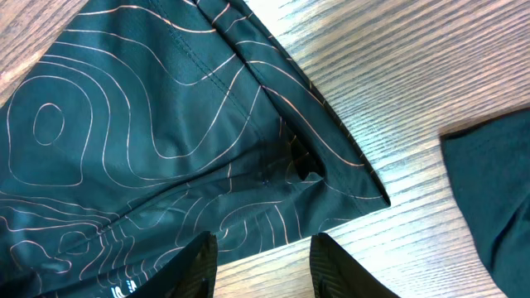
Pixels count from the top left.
L/R of the garment seen at (174,137) w.r.t. gripper = left
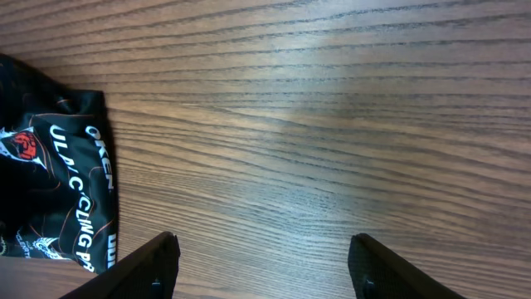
L/R of the garment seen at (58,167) w.r.t. gripper = left
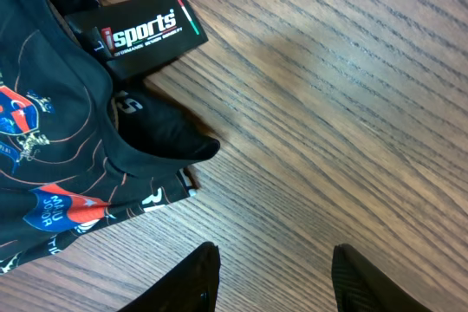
L/R of the garment seen at (99,150) w.r.t. gripper = left
